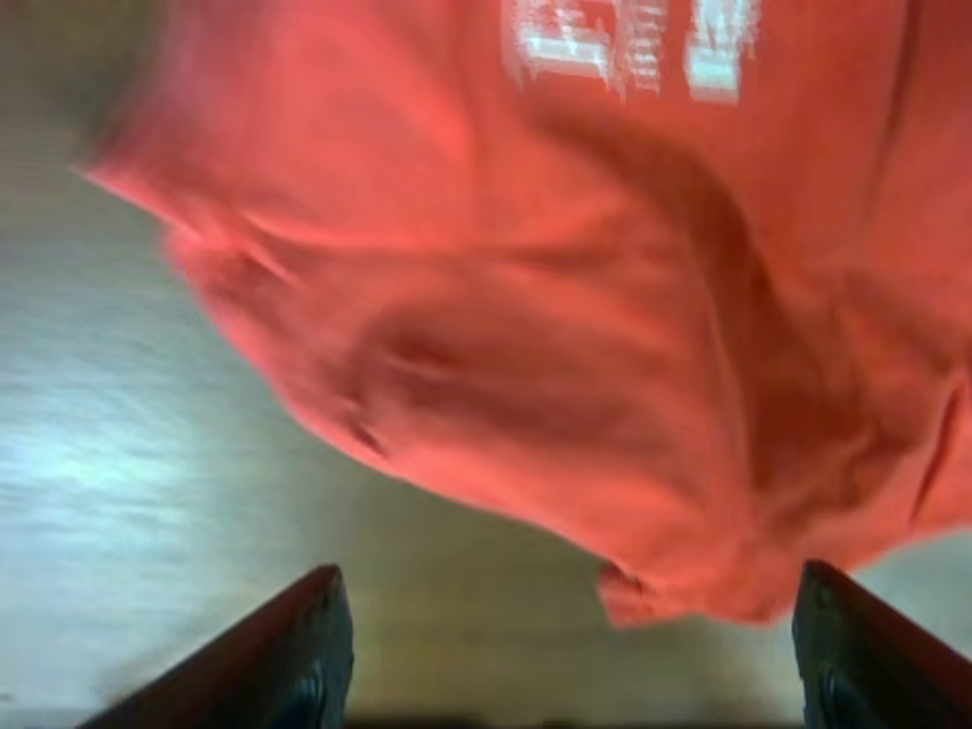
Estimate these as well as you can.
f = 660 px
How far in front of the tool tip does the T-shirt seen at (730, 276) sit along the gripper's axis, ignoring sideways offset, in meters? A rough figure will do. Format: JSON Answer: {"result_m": 0.13}
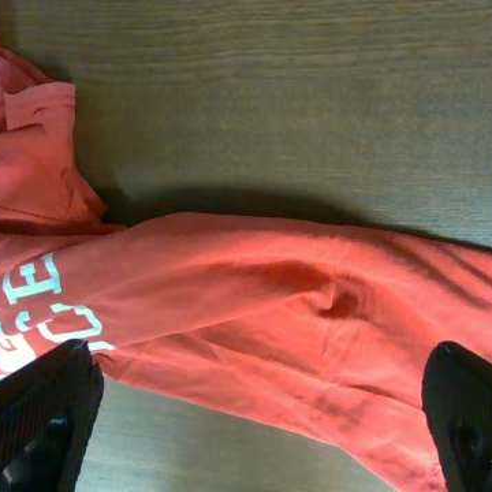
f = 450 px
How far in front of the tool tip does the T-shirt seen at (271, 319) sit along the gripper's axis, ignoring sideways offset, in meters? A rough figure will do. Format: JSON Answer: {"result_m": 0.21}
